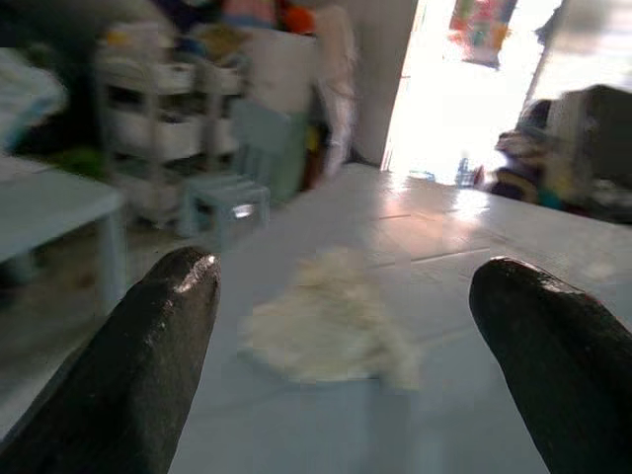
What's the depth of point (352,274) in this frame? roughly 33.3 centimeters
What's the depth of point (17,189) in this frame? roughly 105.1 centimeters
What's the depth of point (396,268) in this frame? roughly 44.5 centimeters
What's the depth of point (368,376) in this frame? roughly 28.9 centimeters
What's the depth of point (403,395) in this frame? roughly 27.8 centimeters
